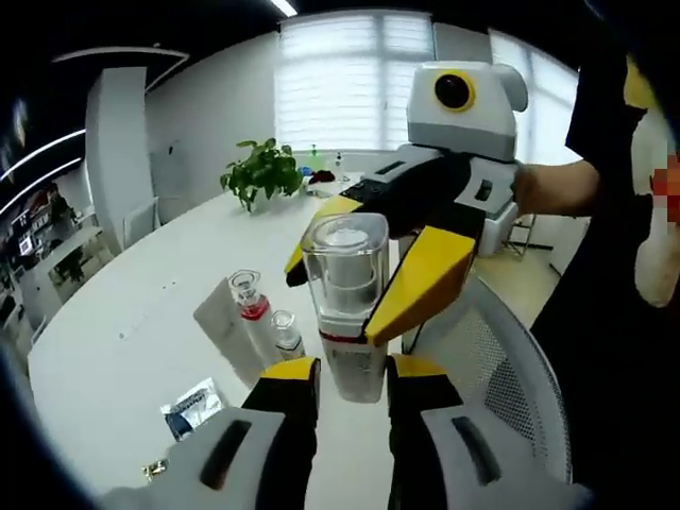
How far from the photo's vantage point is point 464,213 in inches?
3.47

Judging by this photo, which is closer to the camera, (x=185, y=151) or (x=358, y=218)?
(x=358, y=218)

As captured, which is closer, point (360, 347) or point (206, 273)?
point (360, 347)

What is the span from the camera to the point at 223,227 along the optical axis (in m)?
0.833

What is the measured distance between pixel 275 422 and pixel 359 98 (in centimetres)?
250.9

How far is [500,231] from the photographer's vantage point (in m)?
0.085

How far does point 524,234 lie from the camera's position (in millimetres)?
2176

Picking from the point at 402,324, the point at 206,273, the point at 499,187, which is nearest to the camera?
the point at 402,324

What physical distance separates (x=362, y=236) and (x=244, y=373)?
0.834 ft

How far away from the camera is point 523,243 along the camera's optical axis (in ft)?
7.331

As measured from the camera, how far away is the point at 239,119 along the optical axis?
2.074m

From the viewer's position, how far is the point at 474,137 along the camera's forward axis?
11.1 cm

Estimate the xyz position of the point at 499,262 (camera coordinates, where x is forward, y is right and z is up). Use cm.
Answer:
(195.3, 162.2, -8.7)

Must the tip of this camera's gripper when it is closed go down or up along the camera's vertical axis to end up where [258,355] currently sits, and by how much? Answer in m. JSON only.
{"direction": "down", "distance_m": 0.083}

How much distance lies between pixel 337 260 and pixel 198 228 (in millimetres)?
1010

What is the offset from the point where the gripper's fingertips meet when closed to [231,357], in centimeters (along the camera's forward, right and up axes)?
(8.3, -12.4, -6.4)

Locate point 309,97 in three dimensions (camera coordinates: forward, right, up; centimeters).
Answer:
(195.1, -38.0, 168.1)

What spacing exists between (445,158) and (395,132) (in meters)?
2.316

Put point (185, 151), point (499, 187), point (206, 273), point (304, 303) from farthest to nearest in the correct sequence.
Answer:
1. point (185, 151)
2. point (206, 273)
3. point (304, 303)
4. point (499, 187)

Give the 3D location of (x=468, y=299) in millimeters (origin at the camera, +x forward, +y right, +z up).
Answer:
(270, 167, -61)

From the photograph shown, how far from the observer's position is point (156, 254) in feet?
2.110

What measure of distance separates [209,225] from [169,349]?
68.1cm

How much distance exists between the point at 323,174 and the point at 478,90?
1.487 m

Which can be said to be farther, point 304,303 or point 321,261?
point 304,303

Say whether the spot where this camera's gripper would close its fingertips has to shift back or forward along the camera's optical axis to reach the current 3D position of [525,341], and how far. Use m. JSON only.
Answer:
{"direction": "forward", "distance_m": 0.035}

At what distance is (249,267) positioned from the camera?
572mm

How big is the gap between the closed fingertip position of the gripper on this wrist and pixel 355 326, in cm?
5.5
